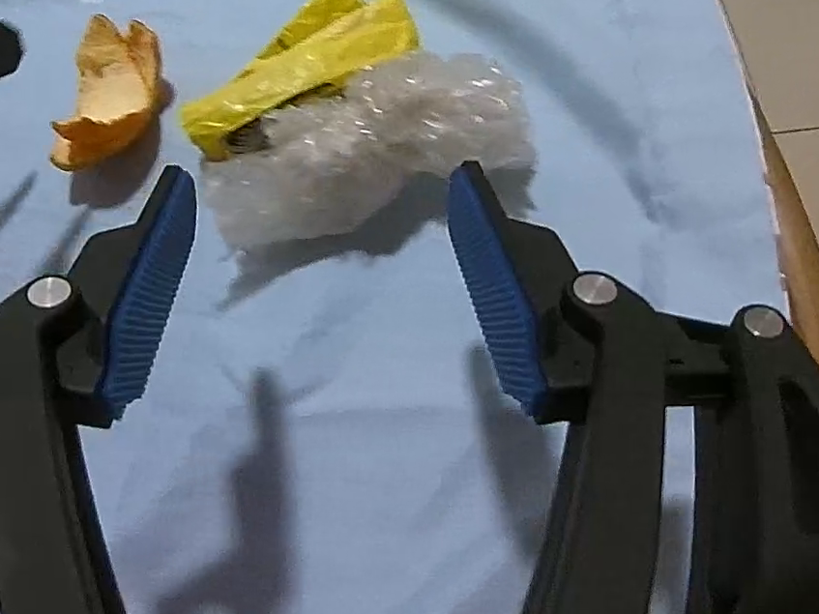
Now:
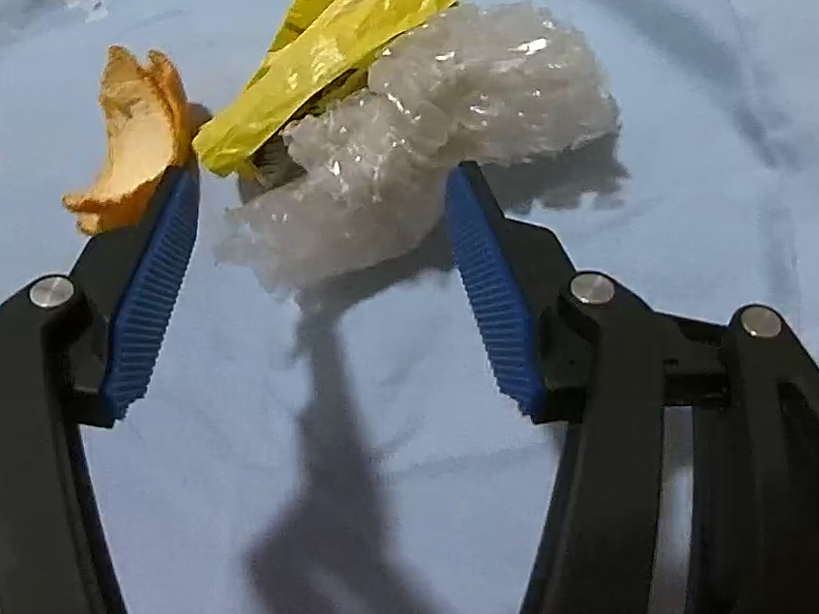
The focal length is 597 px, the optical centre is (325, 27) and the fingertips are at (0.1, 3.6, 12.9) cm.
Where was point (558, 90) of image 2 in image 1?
[495, 121]
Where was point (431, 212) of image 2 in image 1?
[376, 200]
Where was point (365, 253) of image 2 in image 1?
[314, 222]
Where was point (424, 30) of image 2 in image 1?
[397, 61]
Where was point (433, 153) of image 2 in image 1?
[391, 146]
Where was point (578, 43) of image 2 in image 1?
[516, 90]
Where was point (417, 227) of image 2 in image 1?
[360, 210]
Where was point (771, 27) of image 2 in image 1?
[672, 119]
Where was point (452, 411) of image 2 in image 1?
[361, 371]
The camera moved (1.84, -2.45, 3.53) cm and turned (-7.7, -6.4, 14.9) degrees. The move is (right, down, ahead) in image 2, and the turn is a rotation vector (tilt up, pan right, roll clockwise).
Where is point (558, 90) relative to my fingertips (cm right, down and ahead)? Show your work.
Same point in image 1: (495, 121)
Lens distortion: small
Corrected for the turn = (495, 121) rotated by (7.7, 6.4, -14.9) degrees = (577, -14)
Parallax in y = -14 - 90 = -104 px
Pixels from centre = -14 - 27 = -41 px
Depth = (focal length * move down - pixels from centre * move ahead) / parallax = (597 * (-2.45) - (-41) * 3.53) / (-104) = (-1462.65 - (-144.73)) / (-104) = -1317.92 / (-104) = 12.7 cm
Right of the camera ~ 5.3 cm
Down from the camera ~ 1.4 cm
From the fingertips = (right, down, depth) - fingertips = (5.3, 1.4, 12.7) - (0.1, 3.6, 12.9) = (5.2, -2.2, -0.2) cm
If I closed now, would that point be between the fingertips? no
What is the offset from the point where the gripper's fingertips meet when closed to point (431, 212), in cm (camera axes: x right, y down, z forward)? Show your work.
Same point in image 1: (376, 200)
Lens distortion: small
Corrected for the turn = (376, 200) rotated by (7.7, 6.4, -14.9) degrees = (474, 92)
Parallax in y = 92 - 212 = -120 px
Pixels from centre = 92 - 27 = 65 px
Depth = (focal length * move down - pixels from centre * move ahead) / parallax = (597 * (-2.45) - 65 * 3.53) / (-120) = (-1462.65 - 229.45) / (-120) = -1692.1 / (-120) = 14.1 cm
Right of the camera ~ 2.6 cm
Down from the camera ~ 4.6 cm
From the fingertips = (right, down, depth) - fingertips = (2.6, 4.6, 14.1) - (0.1, 3.6, 12.9) = (2.5, 1.0, 1.2) cm
If I closed now, would that point be between the fingertips? maybe
